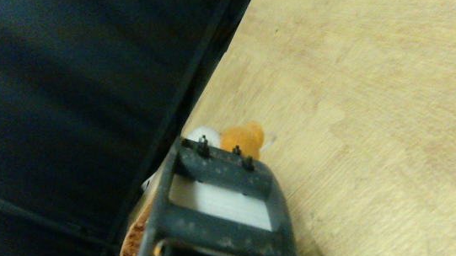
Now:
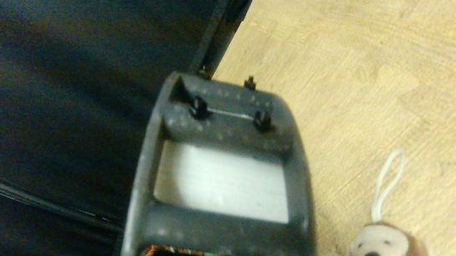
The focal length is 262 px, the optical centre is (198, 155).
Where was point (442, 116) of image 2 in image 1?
[359, 142]
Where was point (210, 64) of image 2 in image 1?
[197, 87]
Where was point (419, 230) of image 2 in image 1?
[338, 231]
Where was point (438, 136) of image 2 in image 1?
[355, 157]
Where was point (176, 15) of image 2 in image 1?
[165, 47]
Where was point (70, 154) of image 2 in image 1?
[62, 169]
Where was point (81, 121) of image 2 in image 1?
[74, 139]
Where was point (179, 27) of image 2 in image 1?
[168, 57]
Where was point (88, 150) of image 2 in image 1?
[80, 166]
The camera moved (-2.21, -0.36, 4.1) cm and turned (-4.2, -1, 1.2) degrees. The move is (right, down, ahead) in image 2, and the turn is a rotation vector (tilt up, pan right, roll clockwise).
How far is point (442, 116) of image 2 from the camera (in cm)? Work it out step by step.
Same point in image 1: (359, 142)
Lens distortion: small
With the camera's turn undone = (359, 142) rotated by (4.2, 1, -1.2) degrees = (366, 119)
Disparity in x = 366 − 442 = -76 px
Pixels from centre = 366 − 198 = 168 px
Depth = (focal length × move right − pixels from centre × move ahead) ÷ disparity = (262 × (-2.21) − 168 × 4.1) ÷ (-76) = (-579.02 − 688.8) ÷ (-76) = -1267.82 ÷ (-76) = 16.7 cm
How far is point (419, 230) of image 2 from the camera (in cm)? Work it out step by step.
Same point in image 1: (338, 231)
Lens distortion: small
With the camera's turn undone = (338, 231) rotated by (4.2, 1, -1.2) degrees = (343, 208)
Disparity in x = 343 − 419 = -76 px
Pixels from centre = 343 − 198 = 145 px
Depth = (focal length × move right − pixels from centre × move ahead) ÷ disparity = (262 × (-2.21) − 145 × 4.1) ÷ (-76) = (-579.02 − 594.5) ÷ (-76) = -1173.52 ÷ (-76) = 15.4 cm
